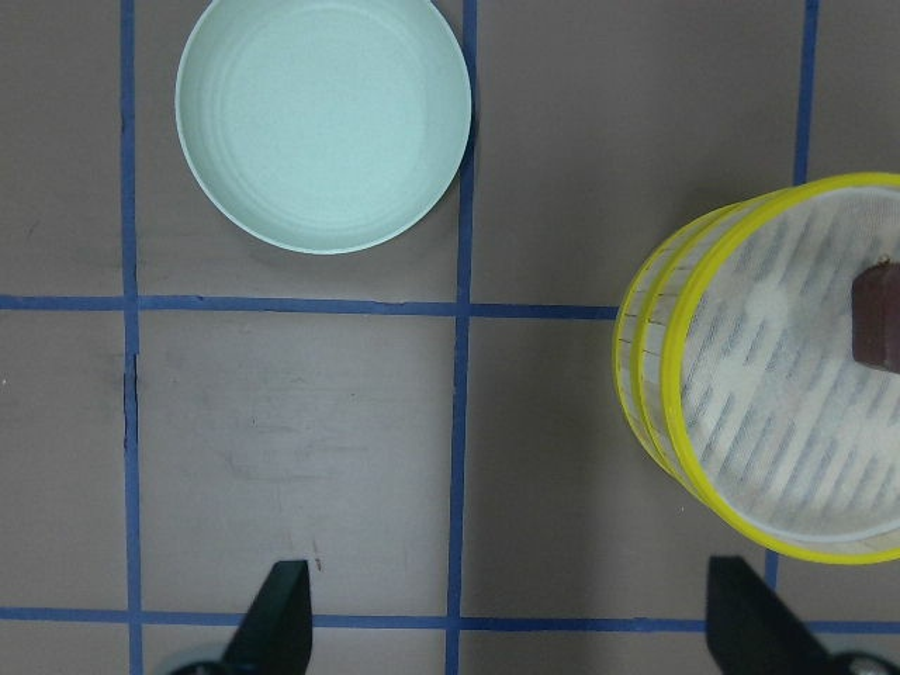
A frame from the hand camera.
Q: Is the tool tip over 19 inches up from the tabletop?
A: no
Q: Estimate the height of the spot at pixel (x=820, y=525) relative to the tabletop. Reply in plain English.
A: It's 4 inches up.
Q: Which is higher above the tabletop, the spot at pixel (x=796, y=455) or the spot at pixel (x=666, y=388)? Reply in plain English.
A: It's the spot at pixel (x=666, y=388).
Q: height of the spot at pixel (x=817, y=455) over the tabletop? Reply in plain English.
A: It's 3 inches up.
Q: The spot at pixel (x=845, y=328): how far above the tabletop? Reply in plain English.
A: It's 3 inches up.
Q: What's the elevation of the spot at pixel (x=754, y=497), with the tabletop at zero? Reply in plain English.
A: It's 4 inches up.
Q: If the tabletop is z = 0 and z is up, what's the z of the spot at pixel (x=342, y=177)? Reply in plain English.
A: Its height is 0 inches.
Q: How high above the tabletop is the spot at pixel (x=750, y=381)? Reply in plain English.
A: It's 3 inches up.
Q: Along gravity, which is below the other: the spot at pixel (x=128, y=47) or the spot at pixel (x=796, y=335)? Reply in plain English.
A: It's the spot at pixel (x=128, y=47).
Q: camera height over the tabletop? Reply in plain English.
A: It's 19 inches up.
